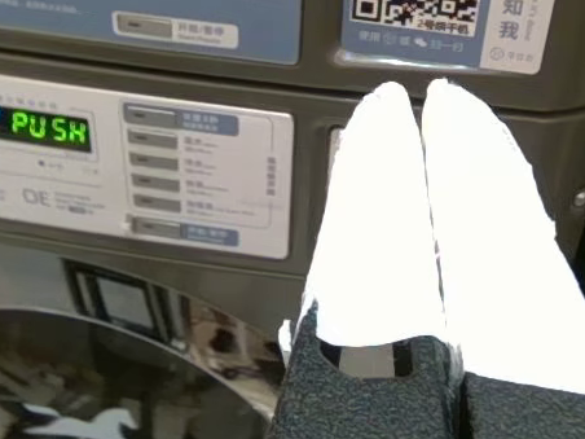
Q: From the camera, how far is the spot at (1, 389)? No need to be exact. Say it as you would aloud.
A: six hundred eighty-one millimetres
Q: Which has the larger depth value, the spot at (87, 231) or the spot at (12, 343)?
A: the spot at (12, 343)
Q: From the camera, how far is the spot at (253, 329)? No need to be exact. Say it as you would aloud.
A: five hundred sixty-five millimetres
Q: Let me check the distance from the spot at (253, 329) to the spot at (570, 224). No need to be exact. Say it as you would aloud.
A: two hundred fourteen millimetres
Q: If I'm looking through this camera, how far away is the spot at (256, 29)? No need to be exact. Say it as you would aloud.
A: four hundred fifteen millimetres
Q: does the spot at (570, 224) sit further than 300 millimetres away from the lens
(Y/N)
A: Y
Q: Next, the distance between the spot at (87, 231) and the spot at (256, 29). No need to be exact. Say it as you would aloud.
A: one hundred eighty-five millimetres
